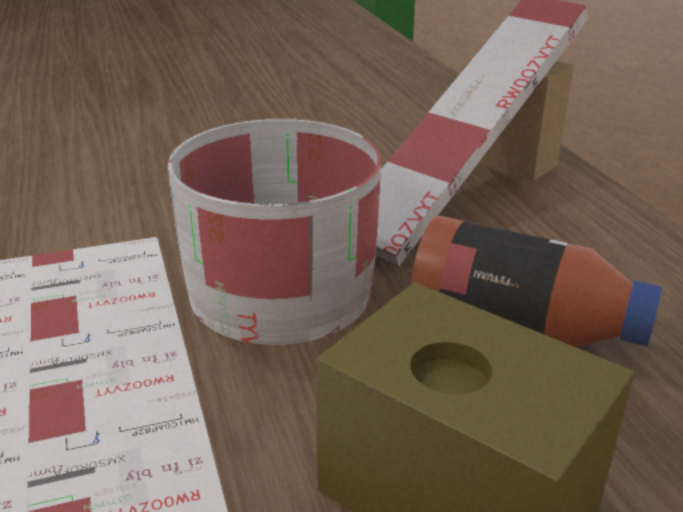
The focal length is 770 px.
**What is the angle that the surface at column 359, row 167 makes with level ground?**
Around 90°

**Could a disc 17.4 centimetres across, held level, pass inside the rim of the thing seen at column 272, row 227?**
No

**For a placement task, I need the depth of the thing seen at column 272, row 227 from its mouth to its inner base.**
Around 7.6 centimetres

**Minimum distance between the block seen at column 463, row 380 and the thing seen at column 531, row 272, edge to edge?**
Around 5.7 centimetres

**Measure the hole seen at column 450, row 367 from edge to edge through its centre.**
Around 2.9 centimetres

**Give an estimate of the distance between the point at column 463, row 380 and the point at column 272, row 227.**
Around 12.2 centimetres

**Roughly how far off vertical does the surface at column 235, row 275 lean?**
Around 2°

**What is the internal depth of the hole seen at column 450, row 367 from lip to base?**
Around 0.8 centimetres

